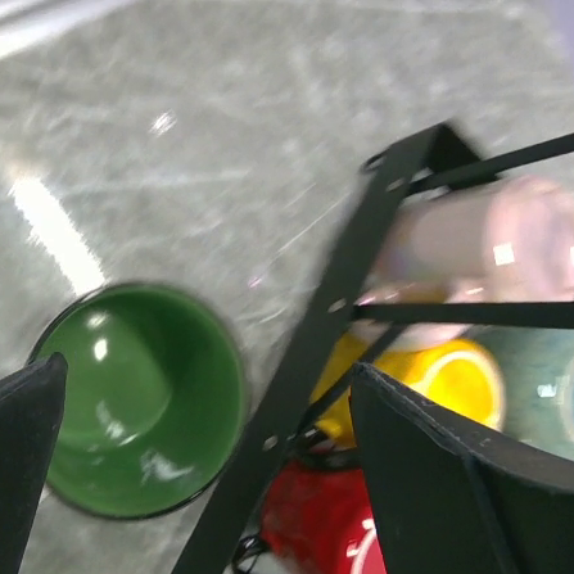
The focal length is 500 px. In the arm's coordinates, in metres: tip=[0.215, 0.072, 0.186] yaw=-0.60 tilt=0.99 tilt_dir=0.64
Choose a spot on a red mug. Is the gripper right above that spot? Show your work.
Red mug: pixel (319, 527)
Spot straight below the gripper: (92, 345)
Gap right in the image ~ 0.114 m
Gap up in the image ~ -0.100 m
Image right, in the arm's axes = (cos(yaw), sin(yaw)) = (cos(-0.60), sin(-0.60)) = (0.825, -0.565)
Image up, in the arm's axes = (-sin(yaw), cos(yaw)) = (0.565, 0.825)
Move = gap right * image right + gap up * image up = 0.114 * (0.825, -0.565) + (-0.100) * (0.565, 0.825) = (0.038, -0.147) m
Goal = tip + move = (0.215, 0.072) + (0.038, -0.147) = (0.253, -0.075) m
Length of the move = sqrt(0.038**2 + (-0.147)**2) = 0.152 m
Lined up (within 0.02 m)? 0.152 >= 0.02, so no
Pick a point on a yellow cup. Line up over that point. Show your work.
Yellow cup: pixel (455, 373)
Spot straight below the gripper: (92, 345)
Gap right in the image ~ 0.183 m
Gap up in the image ~ -0.012 m
Image right, in the arm's axes = (cos(yaw), sin(yaw)) = (cos(-0.60), sin(-0.60)) = (0.825, -0.565)
Image up, in the arm's axes = (-sin(yaw), cos(yaw)) = (0.565, 0.825)
Move = gap right * image right + gap up * image up = 0.183 * (0.825, -0.565) + (-0.012) * (0.565, 0.825) = (0.144, -0.113) m
Goal = tip + move = (0.215, 0.072) + (0.144, -0.113) = (0.359, -0.041) m
Length of the move = sqrt(0.144**2 + (-0.113)**2) = 0.183 m
Lined up already (within 0.02 m)? 0.183 >= 0.02, so no
